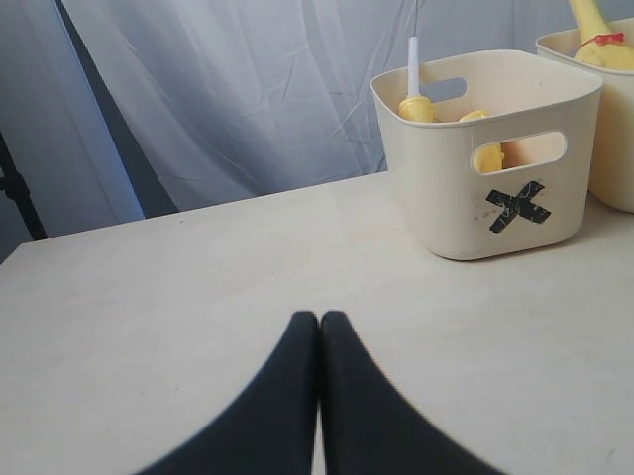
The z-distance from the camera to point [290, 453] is 6.2cm.
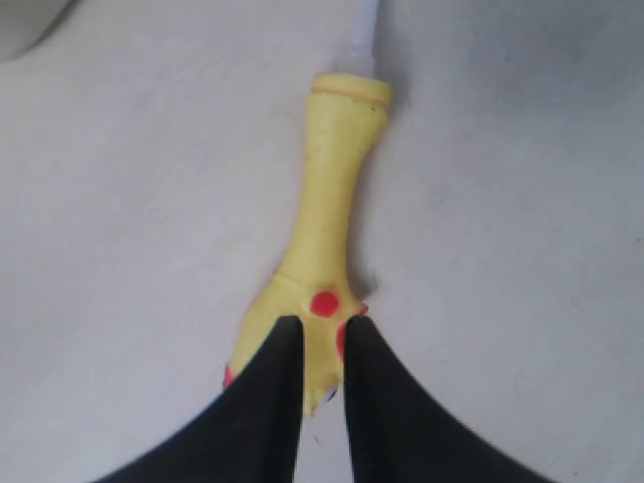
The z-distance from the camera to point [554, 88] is 24.4cm.
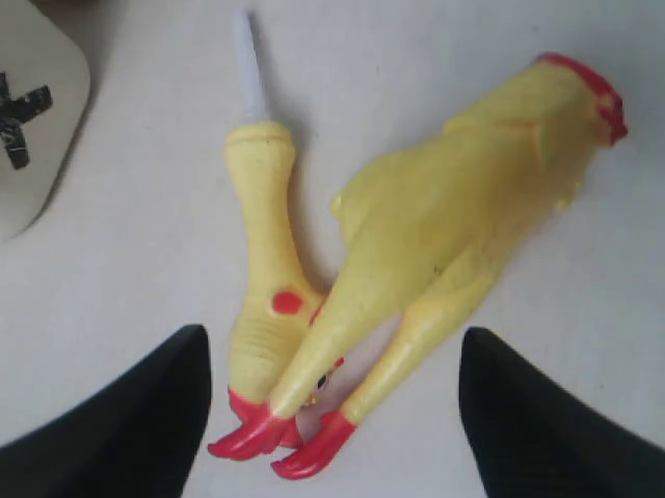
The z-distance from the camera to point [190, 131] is 32.7cm.
